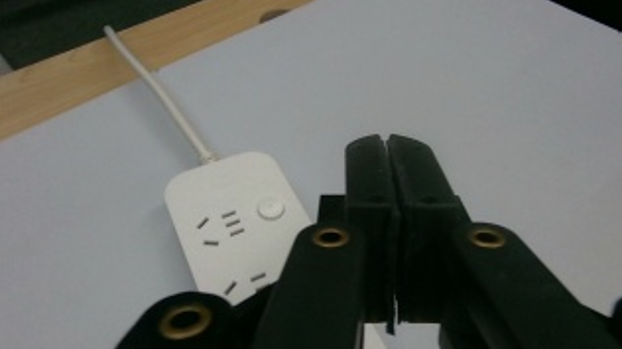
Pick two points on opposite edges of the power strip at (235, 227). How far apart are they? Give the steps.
Physical size ≈ 6.6 cm
Endpoints: (184, 247), (300, 204)
Size in the image = √((300 − 184)² + (247 − 204)²) = 124 px
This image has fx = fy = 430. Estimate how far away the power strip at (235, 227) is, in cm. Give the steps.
Distance from the camera = focal length × physical size ÷ size in the image = 430 × 6.6 ÷ 124 = 22.9 cm
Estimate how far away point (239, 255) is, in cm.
22.3
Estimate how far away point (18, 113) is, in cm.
33.1
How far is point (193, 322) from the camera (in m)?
0.064
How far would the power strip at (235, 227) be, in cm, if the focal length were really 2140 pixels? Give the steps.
Distance from the camera = focal length × physical size ÷ size in the image = 2140 × 6.6 ÷ 124 = 113.9 cm
